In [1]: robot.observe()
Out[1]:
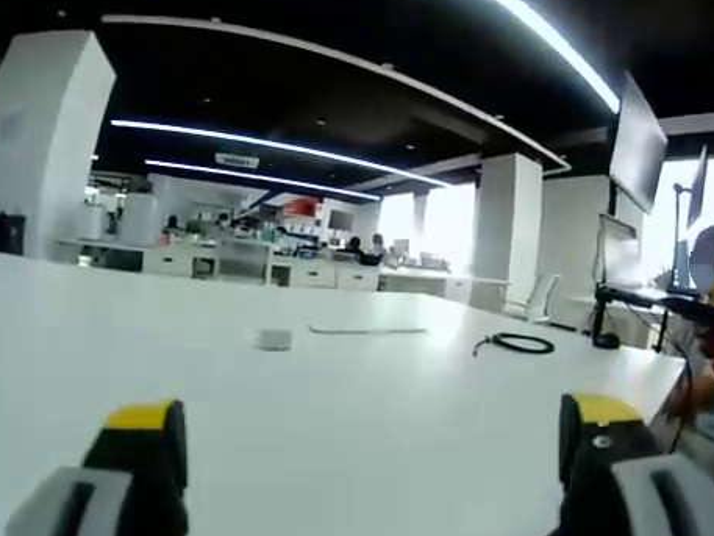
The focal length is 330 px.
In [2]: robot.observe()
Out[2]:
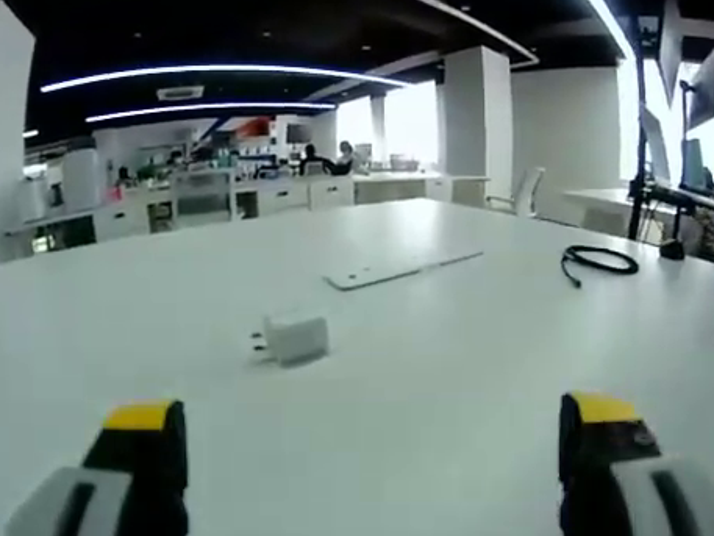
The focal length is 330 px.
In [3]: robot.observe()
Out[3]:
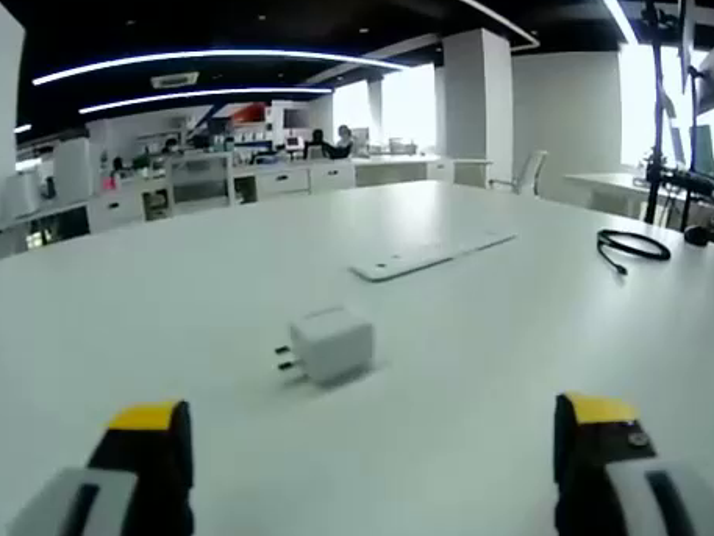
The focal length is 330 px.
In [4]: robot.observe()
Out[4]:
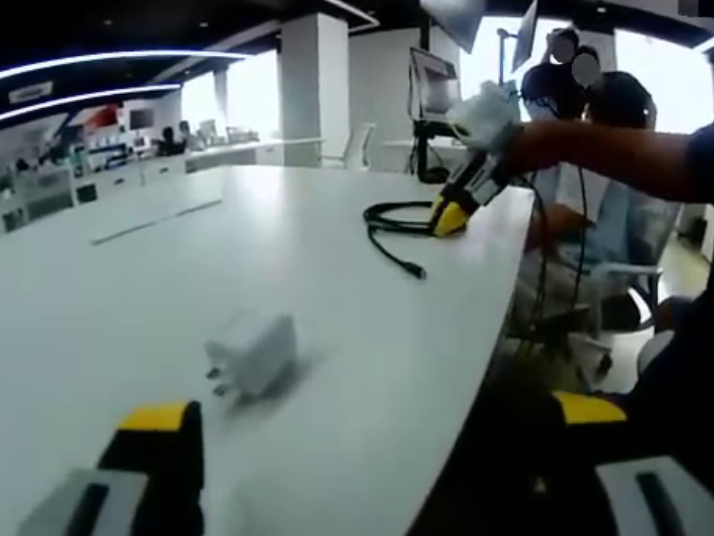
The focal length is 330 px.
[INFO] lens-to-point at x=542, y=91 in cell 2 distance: 432.4 centimetres.
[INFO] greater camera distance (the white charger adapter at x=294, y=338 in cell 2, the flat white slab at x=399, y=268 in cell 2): The flat white slab.
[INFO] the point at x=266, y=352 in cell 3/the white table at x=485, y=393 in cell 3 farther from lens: The point at x=266, y=352 in cell 3.
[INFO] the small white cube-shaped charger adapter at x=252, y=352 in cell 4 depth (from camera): 16.7 centimetres.
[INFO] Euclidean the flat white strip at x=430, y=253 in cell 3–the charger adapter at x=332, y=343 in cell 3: 26.4 centimetres.
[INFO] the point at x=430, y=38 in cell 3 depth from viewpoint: 443.9 centimetres.
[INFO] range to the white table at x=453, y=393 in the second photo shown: 22.8 centimetres.
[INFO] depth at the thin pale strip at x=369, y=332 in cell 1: 73.6 centimetres.
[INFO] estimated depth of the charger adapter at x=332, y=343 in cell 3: 19.5 centimetres.
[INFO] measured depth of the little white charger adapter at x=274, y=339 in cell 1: 52.7 centimetres.
